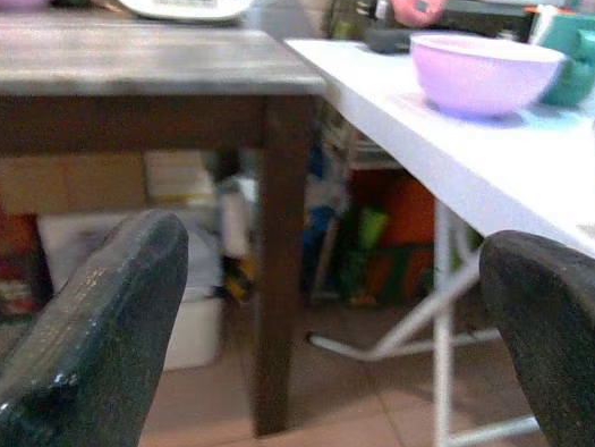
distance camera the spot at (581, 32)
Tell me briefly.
From the lens, the spot at (581, 32) is about 17.5 inches away.
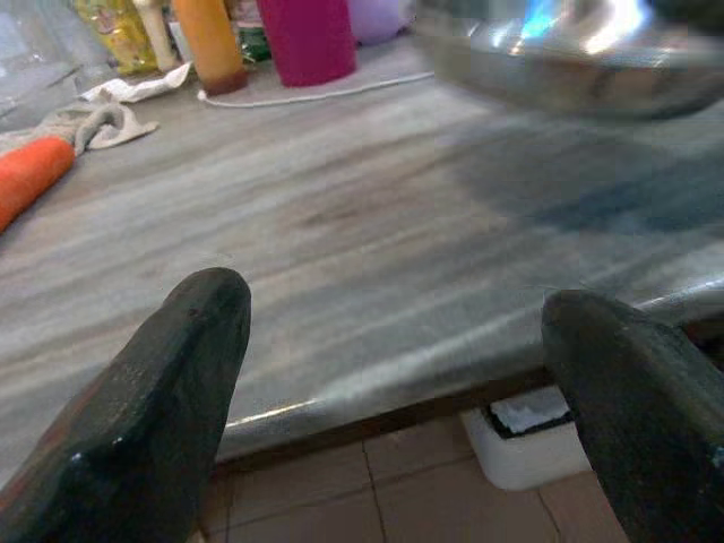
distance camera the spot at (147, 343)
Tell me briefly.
From the lens, the spot at (147, 343) is about 2.7 inches away.
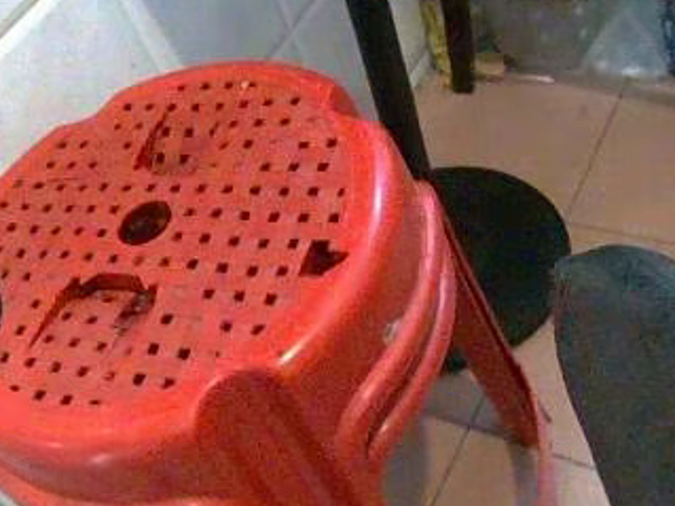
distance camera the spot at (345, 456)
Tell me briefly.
From the lens, the spot at (345, 456) is about 17.4 inches away.
